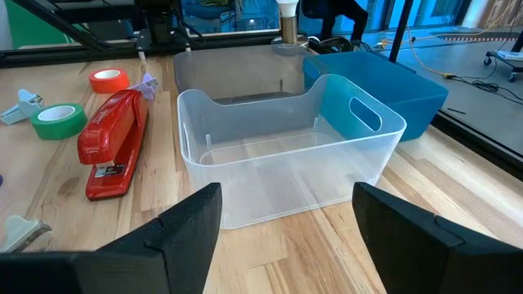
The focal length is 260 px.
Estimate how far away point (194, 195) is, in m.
0.091
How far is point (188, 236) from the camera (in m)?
0.071
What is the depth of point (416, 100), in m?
0.309
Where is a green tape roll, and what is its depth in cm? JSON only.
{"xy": [59, 122], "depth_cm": 34.3}
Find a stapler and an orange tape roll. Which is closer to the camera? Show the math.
Stapler: pixel (111, 135), depth ~ 27.0 cm
Orange tape roll: pixel (109, 80), depth ~ 46.3 cm
Compare the depths: 27.0 < 46.3
Closer to the camera: stapler
